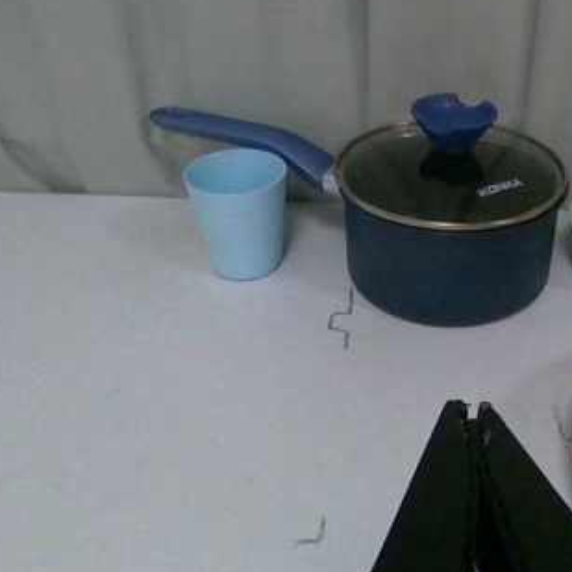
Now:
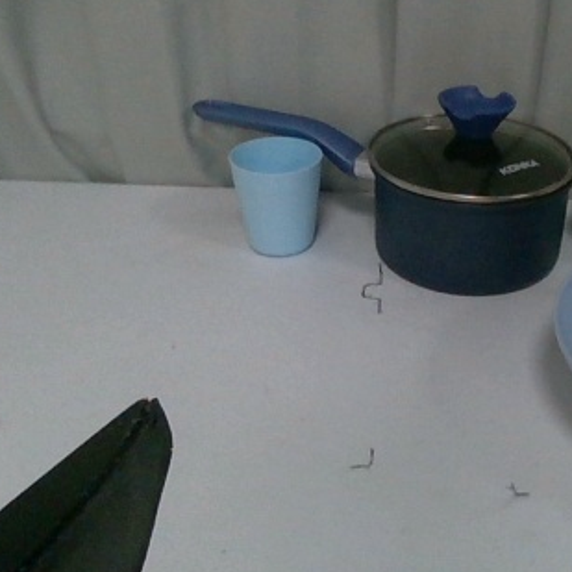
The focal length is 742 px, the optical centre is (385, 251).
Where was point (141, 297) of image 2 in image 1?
[88, 329]
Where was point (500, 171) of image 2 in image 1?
[479, 193]
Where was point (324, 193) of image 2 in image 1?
[295, 205]
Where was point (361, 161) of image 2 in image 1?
[330, 177]
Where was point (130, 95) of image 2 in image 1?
[83, 102]
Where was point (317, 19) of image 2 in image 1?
[281, 19]
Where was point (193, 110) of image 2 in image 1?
[150, 118]
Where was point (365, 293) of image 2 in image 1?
[332, 324]
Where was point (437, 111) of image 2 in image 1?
[413, 121]
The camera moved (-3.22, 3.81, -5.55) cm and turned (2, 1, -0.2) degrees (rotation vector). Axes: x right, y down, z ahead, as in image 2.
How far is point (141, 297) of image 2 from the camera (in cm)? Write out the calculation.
Match in image 1: (88, 329)
Lens distortion: small
Without the rotation = (88, 329) rotated by (-2, -1, 0.2) degrees = (71, 355)
Disparity in x = 71 - 141 = -70 px
Pixels from centre = 71 - 385 = -314 px
Depth = (focal length × move right - pixels from centre × move ahead) / disparity = (742 × (-3.22) - (-314) × (-5.55)) / (-70) = (-2389.24 - 1742.7) / (-70) = -4131.94 / (-70) = 59.0 cm
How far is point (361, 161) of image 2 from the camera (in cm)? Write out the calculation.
Match in image 1: (330, 177)
Lens distortion: small
Without the rotation = (330, 177) rotated by (-2, -1, 0.2) degrees = (317, 203)
Disparity in x = 317 - 361 = -44 px
Pixels from centre = 317 - 385 = -68 px
Depth = (focal length × move right - pixels from centre × move ahead) / disparity = (742 × (-3.22) - (-68) × (-5.55)) / (-44) = (-2389.24 - 377.4) / (-44) = -2766.64 / (-44) = 62.9 cm
